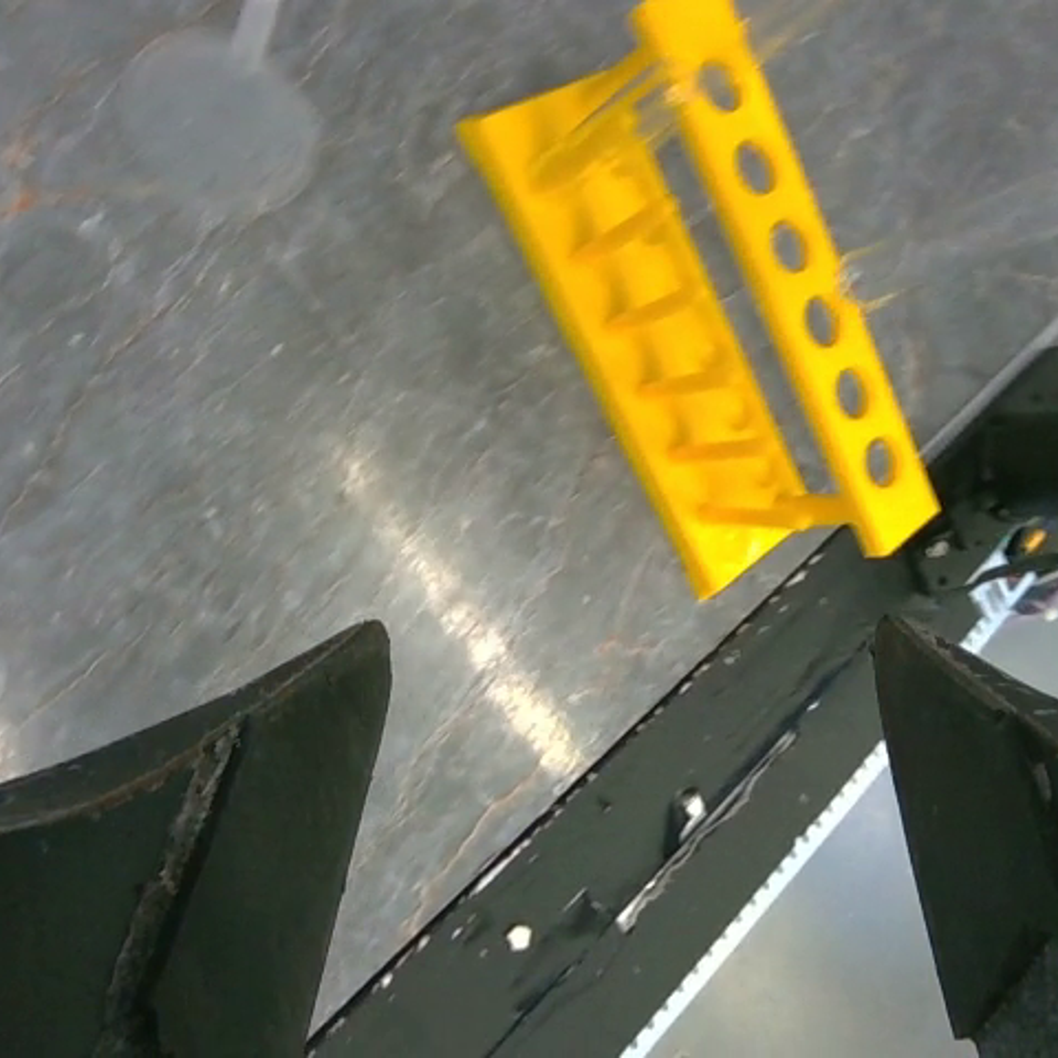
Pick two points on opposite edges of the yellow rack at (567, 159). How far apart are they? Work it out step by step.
Physical size ≈ 22.4 cm
Opposite edges: (599, 74), (831, 523)
Apparent size = sqrt((831 - 599)^2 + (523 - 74)^2) = 505 px
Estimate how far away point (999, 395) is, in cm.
54.4
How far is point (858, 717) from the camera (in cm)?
47.3
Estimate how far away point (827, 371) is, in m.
0.34
